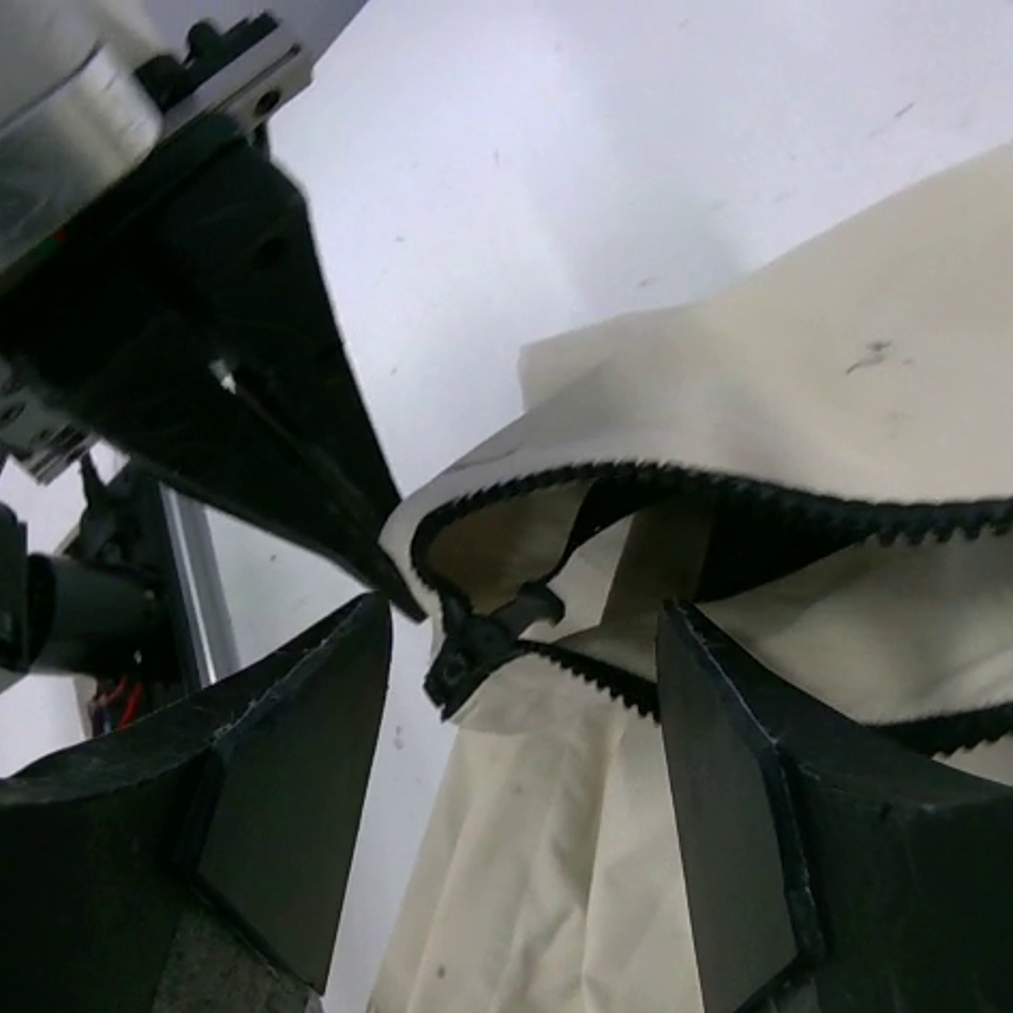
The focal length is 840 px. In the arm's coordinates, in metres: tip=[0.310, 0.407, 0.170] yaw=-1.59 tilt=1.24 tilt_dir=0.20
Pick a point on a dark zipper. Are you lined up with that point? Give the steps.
Dark zipper: at (482, 641)
Spot straight below the gripper: (791, 685)
Offset right in the picture ~ -0.029 m
Offset up in the picture ~ 0.001 m
Picture right, in the arm's axes = (cos(yaw), sin(yaw)) = (cos(-1.59), sin(-1.59)) = (-0.019, -1.000)
Picture up, in the arm's axes = (-sin(yaw), cos(yaw)) = (1.000, -0.019)
Move = offset right * picture right + offset up * picture up = -0.029 * (-0.019, -1.000) + 0.001 * (1.000, -0.019) = (0.002, 0.029) m
Goal = tip + move = (0.310, 0.407) + (0.002, 0.029) = (0.312, 0.436) m
Distance to move = sqrt(0.002**2 + 0.029**2) = 0.029 m
Lined up (within 0.02 m)? 0.029 >= 0.02, so no
